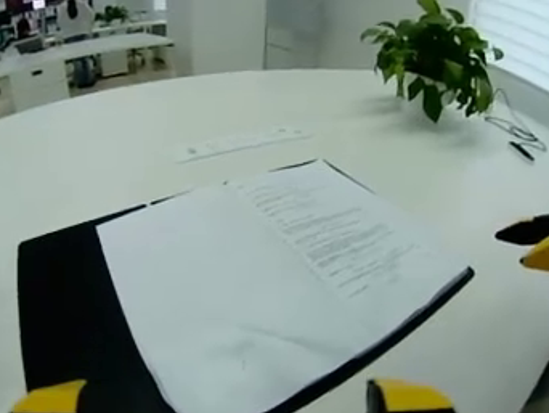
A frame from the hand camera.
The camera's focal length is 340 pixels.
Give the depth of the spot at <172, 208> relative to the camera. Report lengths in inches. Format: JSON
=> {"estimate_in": 16.8}
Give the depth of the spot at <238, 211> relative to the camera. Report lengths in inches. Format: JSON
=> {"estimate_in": 16.8}
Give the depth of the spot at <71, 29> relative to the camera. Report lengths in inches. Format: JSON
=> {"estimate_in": 131.2}
